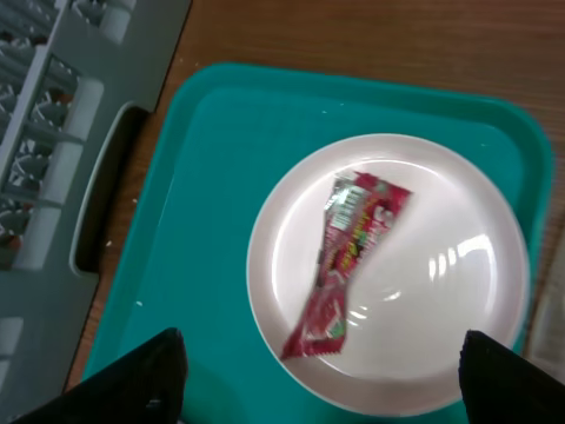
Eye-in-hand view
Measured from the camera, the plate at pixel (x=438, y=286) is 10.1 inches away.
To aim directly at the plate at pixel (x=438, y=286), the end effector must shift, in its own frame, down.
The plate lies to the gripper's right.
